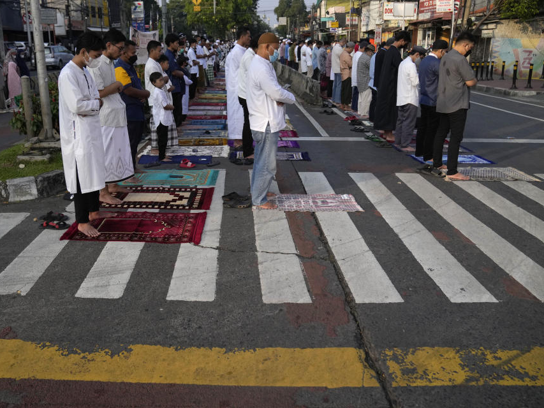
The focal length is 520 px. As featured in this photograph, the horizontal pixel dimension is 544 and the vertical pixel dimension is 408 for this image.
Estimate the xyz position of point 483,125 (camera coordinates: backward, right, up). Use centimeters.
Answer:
(-1255, 503, 187)

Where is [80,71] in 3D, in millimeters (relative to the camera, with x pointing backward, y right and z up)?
(-4792, -1763, 1215)

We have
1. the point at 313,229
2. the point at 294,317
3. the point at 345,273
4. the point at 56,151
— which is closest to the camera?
the point at 294,317

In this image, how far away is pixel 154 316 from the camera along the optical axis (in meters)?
3.72

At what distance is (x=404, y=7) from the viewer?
1069 inches

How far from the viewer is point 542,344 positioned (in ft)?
11.3

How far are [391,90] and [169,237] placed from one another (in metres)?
6.63

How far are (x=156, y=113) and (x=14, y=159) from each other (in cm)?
229

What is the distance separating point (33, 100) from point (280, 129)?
16.8 ft

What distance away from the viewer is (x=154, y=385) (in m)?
2.98

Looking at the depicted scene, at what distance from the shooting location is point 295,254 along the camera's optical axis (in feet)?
15.9

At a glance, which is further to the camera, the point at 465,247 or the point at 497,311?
the point at 465,247

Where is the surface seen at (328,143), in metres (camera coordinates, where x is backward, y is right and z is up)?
(-10.25, 1.11, 1.19)

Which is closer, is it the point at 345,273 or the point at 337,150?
the point at 345,273

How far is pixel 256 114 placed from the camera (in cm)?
581

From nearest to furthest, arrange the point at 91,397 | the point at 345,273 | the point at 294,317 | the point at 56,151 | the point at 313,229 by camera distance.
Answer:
the point at 91,397 < the point at 294,317 < the point at 345,273 < the point at 313,229 < the point at 56,151

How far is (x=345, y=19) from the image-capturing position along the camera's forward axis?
69.7 metres

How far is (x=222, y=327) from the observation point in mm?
3581

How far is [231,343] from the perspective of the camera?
3.40 meters

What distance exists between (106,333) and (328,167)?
17.4ft

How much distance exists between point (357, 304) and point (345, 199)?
2.77 m

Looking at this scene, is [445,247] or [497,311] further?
[445,247]

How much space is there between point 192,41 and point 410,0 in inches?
1161
